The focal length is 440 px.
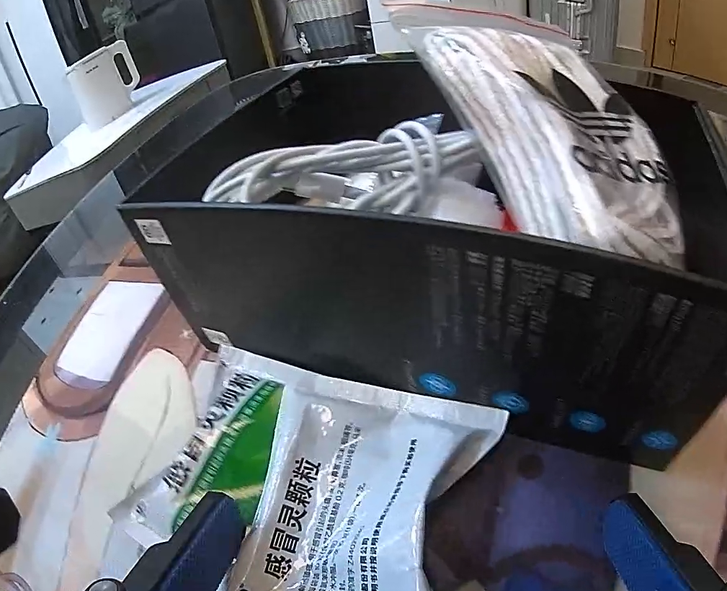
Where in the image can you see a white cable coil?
(359, 167)

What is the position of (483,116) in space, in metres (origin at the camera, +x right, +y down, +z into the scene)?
(0.032, -0.052, 0.116)

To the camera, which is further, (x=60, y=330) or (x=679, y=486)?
(x=60, y=330)

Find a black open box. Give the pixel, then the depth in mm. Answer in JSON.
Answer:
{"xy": [474, 323], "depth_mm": 94}

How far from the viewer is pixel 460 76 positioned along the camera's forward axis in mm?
117

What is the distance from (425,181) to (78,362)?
0.186 metres

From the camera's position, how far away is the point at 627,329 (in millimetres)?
75

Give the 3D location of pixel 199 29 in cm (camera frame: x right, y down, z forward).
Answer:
(-83.5, -133.9, 179.0)

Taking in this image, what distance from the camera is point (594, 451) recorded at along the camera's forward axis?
0.360 feet

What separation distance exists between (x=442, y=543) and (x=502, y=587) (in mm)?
21

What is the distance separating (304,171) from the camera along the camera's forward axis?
0.128 metres

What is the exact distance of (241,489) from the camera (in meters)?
0.112

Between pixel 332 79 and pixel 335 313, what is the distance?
0.423ft

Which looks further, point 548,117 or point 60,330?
point 60,330

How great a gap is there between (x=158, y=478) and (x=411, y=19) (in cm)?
16.0

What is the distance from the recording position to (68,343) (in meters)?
0.205

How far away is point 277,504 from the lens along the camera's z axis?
106 mm

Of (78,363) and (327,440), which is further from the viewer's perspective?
(78,363)

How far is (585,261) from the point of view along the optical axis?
0.070 meters
